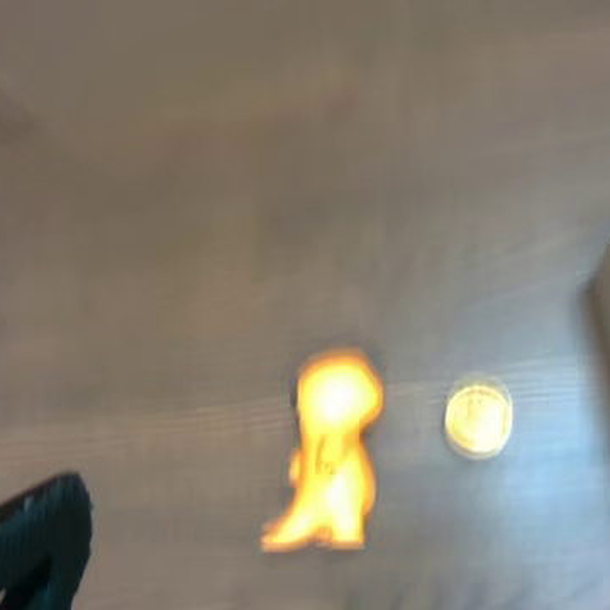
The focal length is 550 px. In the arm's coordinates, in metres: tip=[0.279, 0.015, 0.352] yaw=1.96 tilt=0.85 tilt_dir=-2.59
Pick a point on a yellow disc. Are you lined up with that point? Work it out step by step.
Yellow disc: pixel (482, 407)
Where the gripper would land if lowered vertically: (440, 521)
Offset right in the picture ~ 0.036 m
Offset up in the picture ~ 0.083 m
Picture right, in the arm's axes = (cos(yaw), sin(yaw)) = (cos(1.96), sin(1.96)) = (-0.379, 0.925)
Picture up, in the arm's axes = (-sin(yaw), cos(yaw)) = (-0.925, -0.379)
Move = offset right * picture right + offset up * picture up = 0.036 * (-0.379, 0.925) + 0.083 * (-0.925, -0.379) = (-0.090, 0.002) m
Goal = tip + move = (0.279, 0.015) + (-0.090, 0.002) = (0.189, 0.017) m
Length of the move = sqrt((-0.090)**2 + 0.002**2) = 0.090 m
Lined up (within 0.02 m)? 0.090 >= 0.02, so no
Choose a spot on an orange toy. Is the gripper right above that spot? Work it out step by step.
Orange toy: pixel (331, 471)
Where the gripper would land if lowered vertically: (440, 521)
Offset right in the picture ~ -0.072 m
Offset up in the picture ~ 0.032 m
Picture right, in the arm's axes = (cos(yaw), sin(yaw)) = (cos(1.96), sin(1.96)) = (-0.379, 0.925)
Picture up, in the arm's axes = (-sin(yaw), cos(yaw)) = (-0.925, -0.379)
Move = offset right * picture right + offset up * picture up = -0.072 * (-0.379, 0.925) + 0.032 * (-0.925, -0.379) = (-0.002, -0.079) m
Goal = tip + move = (0.279, 0.015) + (-0.002, -0.079) = (0.277, -0.064) m
Length of the move = sqrt((-0.002)**2 + (-0.079)**2) = 0.079 m
Lined up (within 0.02 m)? 0.079 >= 0.02, so no
